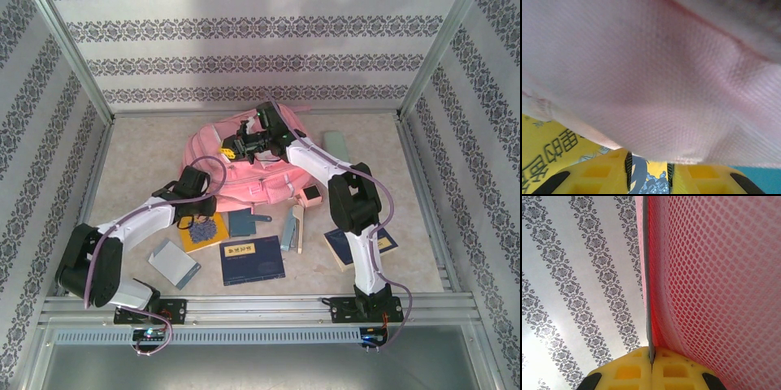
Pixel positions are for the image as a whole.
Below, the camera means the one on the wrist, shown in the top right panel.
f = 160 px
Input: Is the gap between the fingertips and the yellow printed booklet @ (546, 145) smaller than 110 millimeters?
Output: yes
